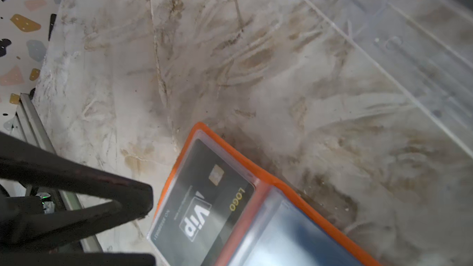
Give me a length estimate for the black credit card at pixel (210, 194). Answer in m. 0.084
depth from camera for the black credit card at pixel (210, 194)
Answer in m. 0.153
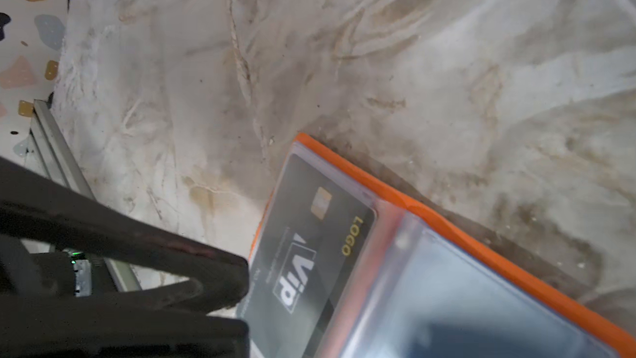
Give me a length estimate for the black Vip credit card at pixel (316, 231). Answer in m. 0.084
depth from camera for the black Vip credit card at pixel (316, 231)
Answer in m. 0.136
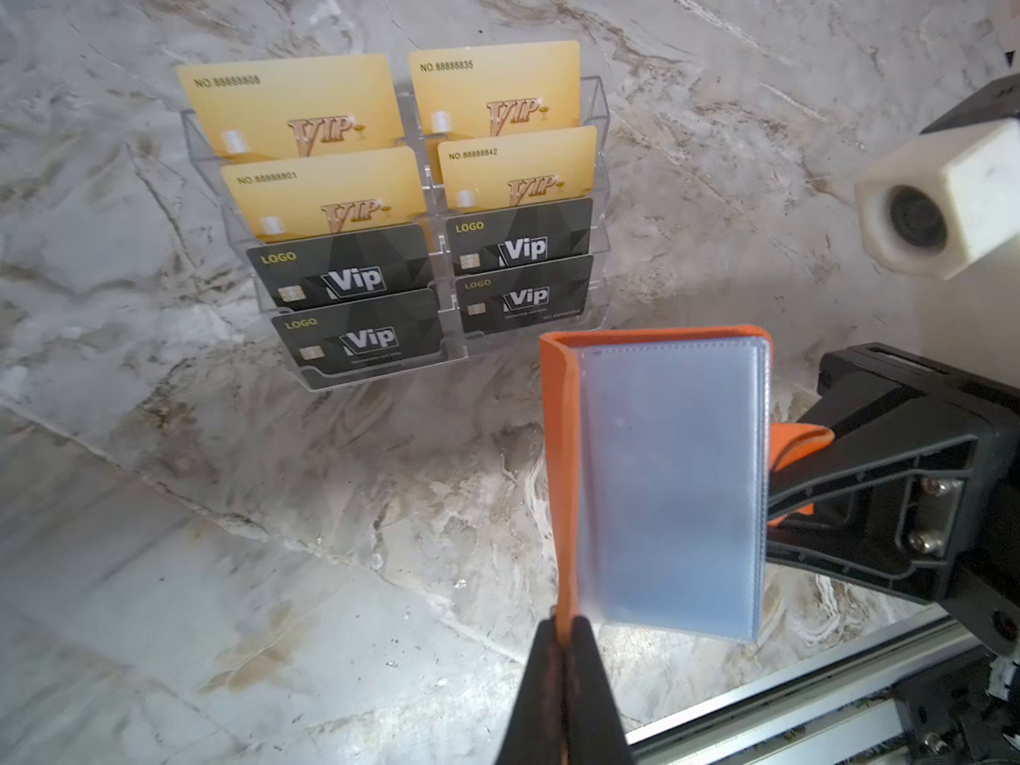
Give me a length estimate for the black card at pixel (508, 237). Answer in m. 0.085
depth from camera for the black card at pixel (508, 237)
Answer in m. 0.250
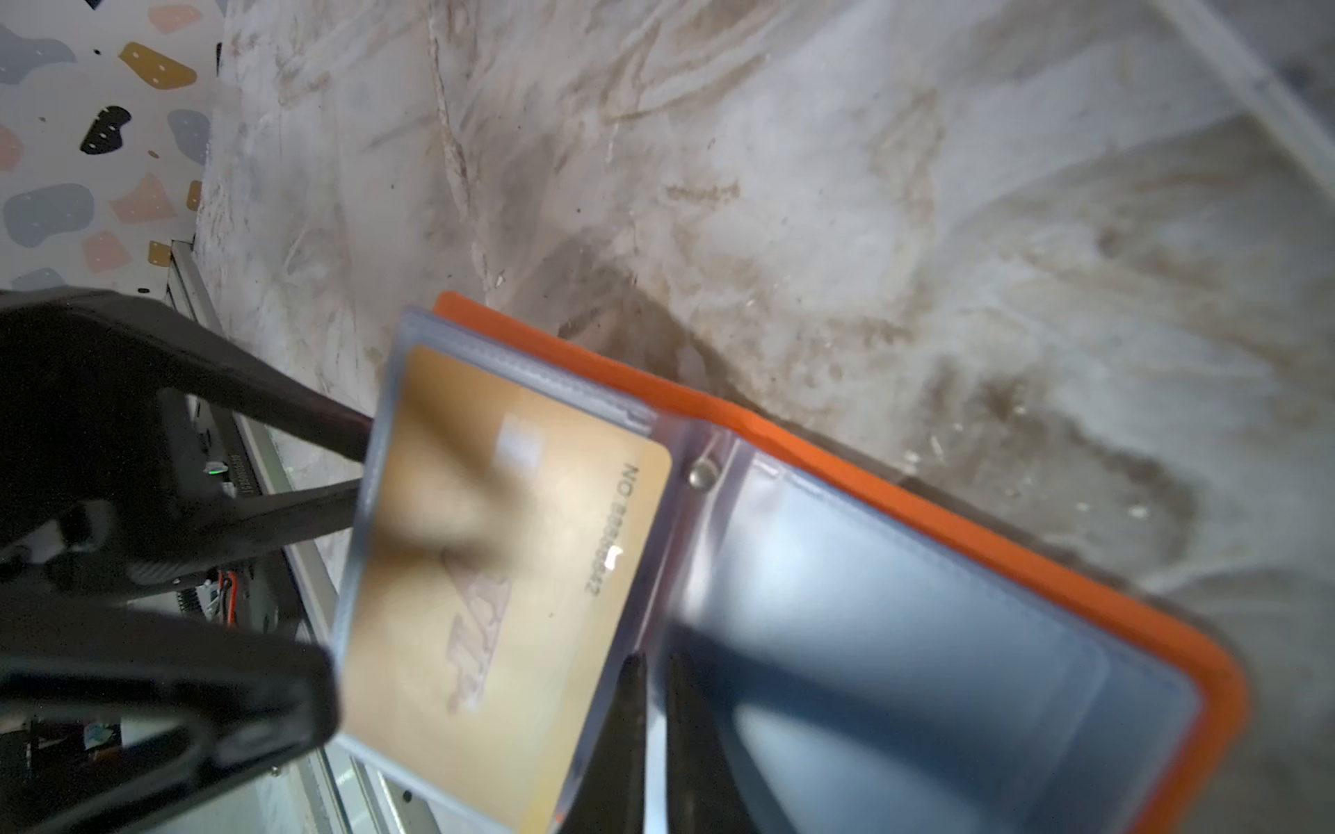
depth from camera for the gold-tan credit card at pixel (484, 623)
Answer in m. 0.091
